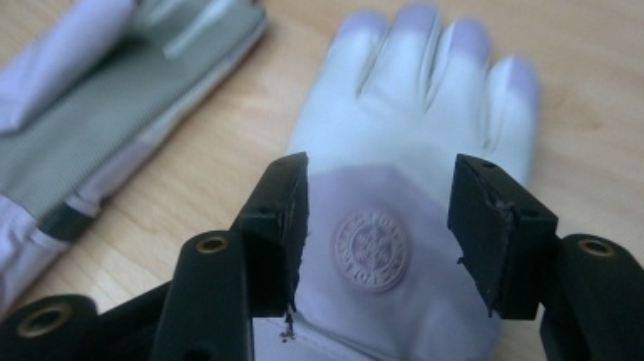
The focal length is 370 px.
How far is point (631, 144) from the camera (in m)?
0.175
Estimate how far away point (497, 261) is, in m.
0.075
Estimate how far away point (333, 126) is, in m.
0.155
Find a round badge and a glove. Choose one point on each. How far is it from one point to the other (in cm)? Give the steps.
Round badge: pixel (370, 244), depth ~ 13.1 cm
Glove: pixel (101, 87), depth ~ 18.3 cm
Gap across the image ~ 14.9 cm
Depth gap = 18.3 - 13.1 = 5.2 cm
Total distance = sqrt(gap across the image**2 + depth gap**2) = sqrt(14.9**2 + 5.2**2) = 15.8 cm
